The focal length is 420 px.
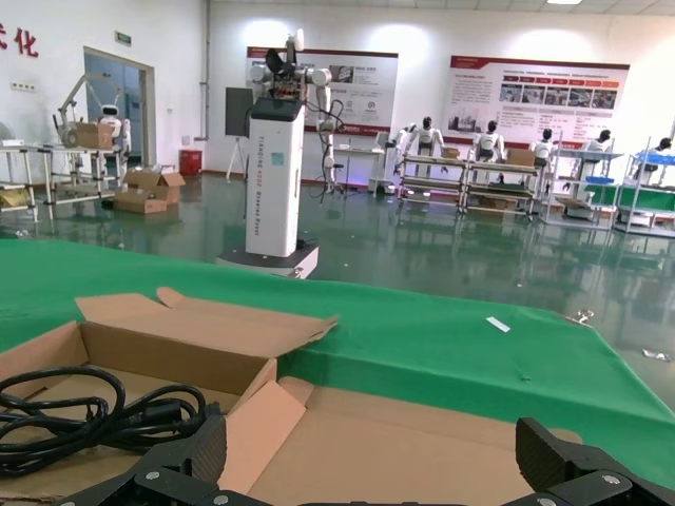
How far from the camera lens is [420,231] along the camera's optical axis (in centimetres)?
459.1

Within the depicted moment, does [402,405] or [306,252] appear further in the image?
[306,252]

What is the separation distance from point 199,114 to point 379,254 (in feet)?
15.51

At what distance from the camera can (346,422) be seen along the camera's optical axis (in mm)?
422

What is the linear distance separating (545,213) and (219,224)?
4.26 meters

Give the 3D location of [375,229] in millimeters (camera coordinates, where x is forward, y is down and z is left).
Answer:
(4541, -288, -396)

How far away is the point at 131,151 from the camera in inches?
231.95

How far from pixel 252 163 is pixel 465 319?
209.0 centimetres

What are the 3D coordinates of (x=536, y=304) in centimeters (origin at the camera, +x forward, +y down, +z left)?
(285.3, 33.7, -136.3)

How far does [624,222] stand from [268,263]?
16.158 feet

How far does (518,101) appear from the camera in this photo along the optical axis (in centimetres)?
589.1

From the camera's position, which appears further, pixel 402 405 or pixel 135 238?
pixel 135 238

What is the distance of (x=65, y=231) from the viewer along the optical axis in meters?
3.70

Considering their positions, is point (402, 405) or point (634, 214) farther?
point (634, 214)

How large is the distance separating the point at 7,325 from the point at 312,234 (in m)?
3.64

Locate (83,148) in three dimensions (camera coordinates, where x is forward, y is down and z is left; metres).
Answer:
(4.548, -1.195, 2.845)

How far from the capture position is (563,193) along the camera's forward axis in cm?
559.7

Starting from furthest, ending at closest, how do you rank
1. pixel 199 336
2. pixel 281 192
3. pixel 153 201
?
pixel 153 201
pixel 281 192
pixel 199 336

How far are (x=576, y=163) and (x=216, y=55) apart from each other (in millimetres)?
5586

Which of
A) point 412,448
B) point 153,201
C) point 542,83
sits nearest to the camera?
point 412,448

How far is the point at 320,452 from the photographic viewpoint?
37.2 centimetres

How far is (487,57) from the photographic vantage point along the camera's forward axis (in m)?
5.83

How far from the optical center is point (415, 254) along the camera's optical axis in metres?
3.77
